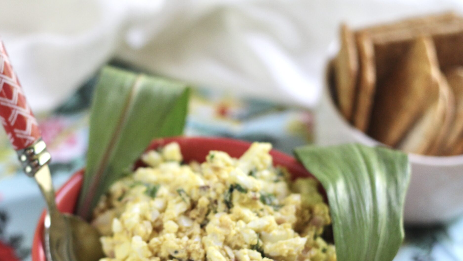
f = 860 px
- Which has the larger distance to the camera, the cracker at 404,93 or the green ramp leaf at 361,212?
- the cracker
- Which of these two is further from the camera: the round cracker at 462,101, the point at 253,90?
- the point at 253,90
- what depth is the point at 168,188 at
- 34.0 cm
- How far is the point at 73,201 from where the picture was taken?
- 36.0 cm
